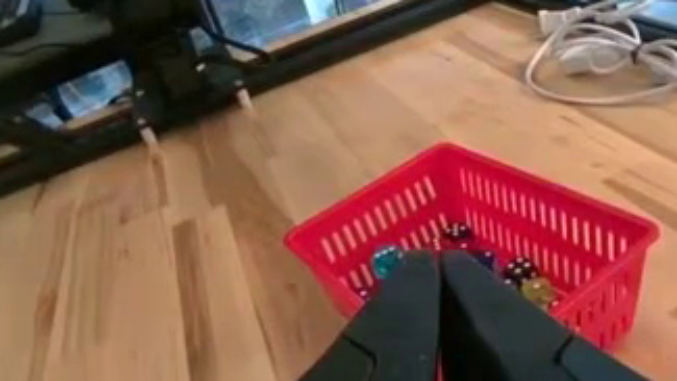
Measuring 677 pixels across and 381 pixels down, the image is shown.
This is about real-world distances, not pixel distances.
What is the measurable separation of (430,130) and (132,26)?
0.322 meters

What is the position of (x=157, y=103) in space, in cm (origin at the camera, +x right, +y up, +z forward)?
(-19.4, 9.5, 73.5)

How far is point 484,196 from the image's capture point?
0.372 metres

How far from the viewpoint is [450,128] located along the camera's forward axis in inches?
21.07

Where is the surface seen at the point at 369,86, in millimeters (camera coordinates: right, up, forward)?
(32, 104, 665)

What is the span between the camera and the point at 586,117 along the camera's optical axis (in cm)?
48.1

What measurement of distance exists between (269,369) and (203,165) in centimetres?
29.9

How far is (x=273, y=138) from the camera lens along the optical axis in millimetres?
626

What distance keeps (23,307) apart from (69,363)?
3.94 inches

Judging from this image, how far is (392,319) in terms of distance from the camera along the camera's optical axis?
7.9 centimetres

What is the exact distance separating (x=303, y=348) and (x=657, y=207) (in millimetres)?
213

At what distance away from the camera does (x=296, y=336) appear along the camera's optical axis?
380 millimetres

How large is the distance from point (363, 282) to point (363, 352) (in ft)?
1.015

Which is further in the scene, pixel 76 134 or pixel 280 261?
pixel 76 134

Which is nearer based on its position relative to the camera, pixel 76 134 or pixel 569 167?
pixel 569 167

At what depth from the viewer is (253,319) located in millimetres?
406

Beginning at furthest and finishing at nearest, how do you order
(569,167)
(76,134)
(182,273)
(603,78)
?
(76,134), (603,78), (182,273), (569,167)

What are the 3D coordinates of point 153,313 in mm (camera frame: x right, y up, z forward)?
(-118, -78, 444)

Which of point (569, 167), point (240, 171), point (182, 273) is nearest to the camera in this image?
point (569, 167)

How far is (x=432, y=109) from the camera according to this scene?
0.573 meters

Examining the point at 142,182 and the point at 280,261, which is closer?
the point at 280,261

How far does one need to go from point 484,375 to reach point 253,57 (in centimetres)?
75.5

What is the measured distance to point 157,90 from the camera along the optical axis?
2.447 feet
